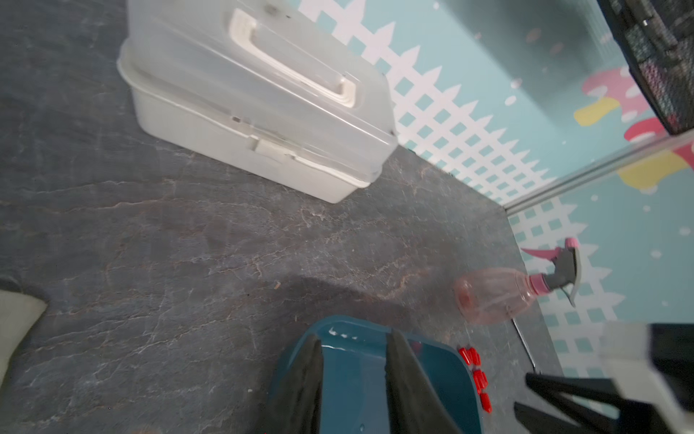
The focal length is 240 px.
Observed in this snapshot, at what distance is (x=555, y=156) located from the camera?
2.119ft

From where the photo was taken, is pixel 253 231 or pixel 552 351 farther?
pixel 552 351

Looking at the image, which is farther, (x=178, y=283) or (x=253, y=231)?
(x=253, y=231)

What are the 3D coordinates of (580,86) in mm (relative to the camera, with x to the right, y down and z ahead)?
(465, -235, 485)

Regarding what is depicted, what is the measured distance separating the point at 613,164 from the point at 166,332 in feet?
3.19

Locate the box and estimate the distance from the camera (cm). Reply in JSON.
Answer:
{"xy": [440, 376], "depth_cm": 31.1}

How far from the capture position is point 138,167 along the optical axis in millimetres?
235

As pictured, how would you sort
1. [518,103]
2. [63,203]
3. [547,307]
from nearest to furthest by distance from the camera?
1. [63,203]
2. [518,103]
3. [547,307]

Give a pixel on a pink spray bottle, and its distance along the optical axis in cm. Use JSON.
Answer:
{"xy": [495, 294], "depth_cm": 39.8}

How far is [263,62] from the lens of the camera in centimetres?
20.6

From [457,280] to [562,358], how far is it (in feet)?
1.51

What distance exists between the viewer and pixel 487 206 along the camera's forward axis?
2.323ft

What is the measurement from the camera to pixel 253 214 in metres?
0.28

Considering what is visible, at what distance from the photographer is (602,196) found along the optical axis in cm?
65.7

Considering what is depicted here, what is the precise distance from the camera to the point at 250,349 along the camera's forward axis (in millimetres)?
227

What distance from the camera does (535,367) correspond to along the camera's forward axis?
0.50 metres

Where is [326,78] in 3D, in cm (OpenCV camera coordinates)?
(-2.4, -13.2, 25.7)

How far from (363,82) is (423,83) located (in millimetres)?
246

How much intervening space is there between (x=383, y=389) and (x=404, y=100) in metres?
0.47
